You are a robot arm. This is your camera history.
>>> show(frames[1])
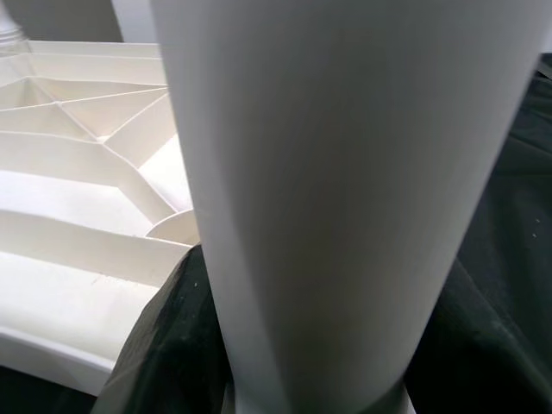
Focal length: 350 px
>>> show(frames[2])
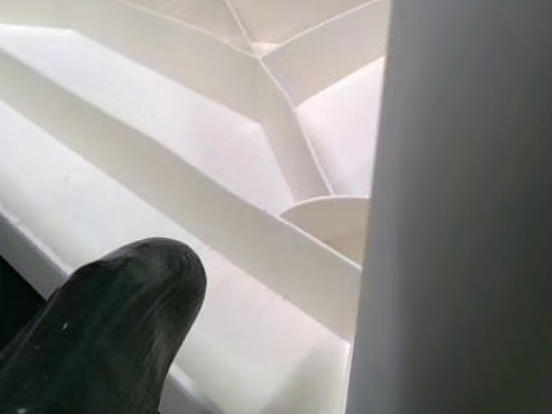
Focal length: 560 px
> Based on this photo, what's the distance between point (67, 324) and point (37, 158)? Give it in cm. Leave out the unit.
15.6
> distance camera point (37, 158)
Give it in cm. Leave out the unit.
20.7
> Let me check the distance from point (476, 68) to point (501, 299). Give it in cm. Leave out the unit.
2.8
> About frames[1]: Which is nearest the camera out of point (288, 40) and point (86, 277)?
point (288, 40)
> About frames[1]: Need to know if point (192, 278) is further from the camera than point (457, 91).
yes
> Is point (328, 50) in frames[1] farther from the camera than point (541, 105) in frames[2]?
no
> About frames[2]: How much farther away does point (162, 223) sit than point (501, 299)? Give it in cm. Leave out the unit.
10.7
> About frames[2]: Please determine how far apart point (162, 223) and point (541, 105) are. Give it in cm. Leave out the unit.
12.2
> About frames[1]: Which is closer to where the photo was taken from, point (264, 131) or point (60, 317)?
point (264, 131)
